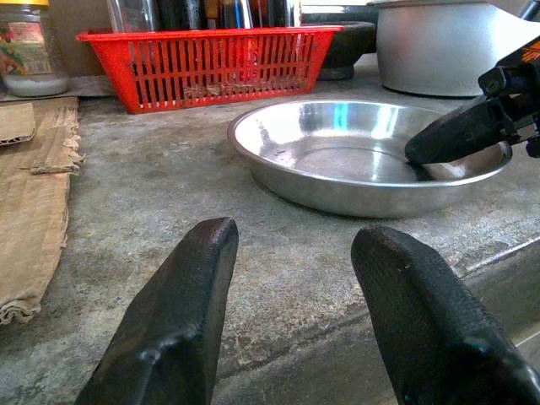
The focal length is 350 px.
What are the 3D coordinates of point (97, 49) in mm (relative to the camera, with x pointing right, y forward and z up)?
(-164, 318, 143)

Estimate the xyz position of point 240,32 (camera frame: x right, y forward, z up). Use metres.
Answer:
(-0.033, 0.361, 0.180)

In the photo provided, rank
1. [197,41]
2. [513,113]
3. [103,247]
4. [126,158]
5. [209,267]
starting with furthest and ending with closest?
[197,41], [126,158], [513,113], [103,247], [209,267]

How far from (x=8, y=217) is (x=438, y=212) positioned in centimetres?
21.9

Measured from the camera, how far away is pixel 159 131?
31.7 cm

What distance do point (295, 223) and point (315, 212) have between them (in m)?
0.02

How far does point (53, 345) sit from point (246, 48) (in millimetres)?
352

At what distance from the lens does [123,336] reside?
0.198 feet

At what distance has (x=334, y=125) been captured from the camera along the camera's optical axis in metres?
0.27

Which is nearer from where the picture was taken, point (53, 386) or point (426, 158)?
point (53, 386)

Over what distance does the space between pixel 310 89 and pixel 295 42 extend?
6.7 cm

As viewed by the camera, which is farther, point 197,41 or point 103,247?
point 197,41

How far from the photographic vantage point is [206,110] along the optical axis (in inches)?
15.04

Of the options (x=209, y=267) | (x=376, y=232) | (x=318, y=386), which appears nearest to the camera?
(x=209, y=267)

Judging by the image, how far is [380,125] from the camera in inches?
10.40

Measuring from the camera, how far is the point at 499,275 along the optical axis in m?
0.15

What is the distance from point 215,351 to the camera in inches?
3.07

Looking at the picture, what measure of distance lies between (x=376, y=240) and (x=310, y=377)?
62 millimetres

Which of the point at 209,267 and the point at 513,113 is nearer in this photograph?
the point at 209,267

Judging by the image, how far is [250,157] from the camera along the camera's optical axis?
0.593 ft

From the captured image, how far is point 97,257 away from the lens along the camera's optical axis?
5.91 inches

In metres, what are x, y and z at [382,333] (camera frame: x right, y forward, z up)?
(0.026, 0.082, -0.032)

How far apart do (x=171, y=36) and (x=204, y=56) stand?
0.139 ft
